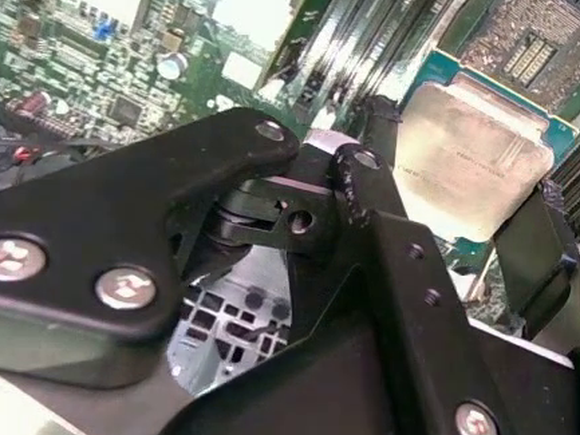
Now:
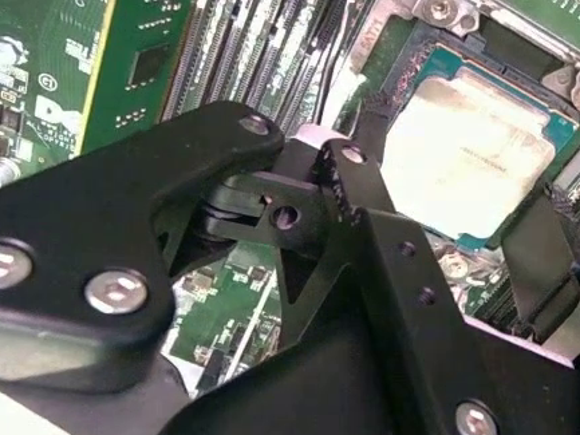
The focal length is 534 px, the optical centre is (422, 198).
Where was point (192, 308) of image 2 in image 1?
hidden
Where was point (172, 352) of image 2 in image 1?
hidden
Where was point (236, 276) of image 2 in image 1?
hidden
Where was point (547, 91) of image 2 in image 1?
out of view
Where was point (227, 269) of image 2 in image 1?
hidden
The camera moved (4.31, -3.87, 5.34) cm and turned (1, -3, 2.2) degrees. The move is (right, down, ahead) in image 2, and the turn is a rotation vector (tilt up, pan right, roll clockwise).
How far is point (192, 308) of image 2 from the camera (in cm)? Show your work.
Same point in image 1: hidden, so can't triangulate
Estimated depth ≈ 20.2 cm
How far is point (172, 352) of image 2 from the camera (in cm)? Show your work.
Same point in image 1: hidden, so can't triangulate
Estimated depth ≈ 21.6 cm
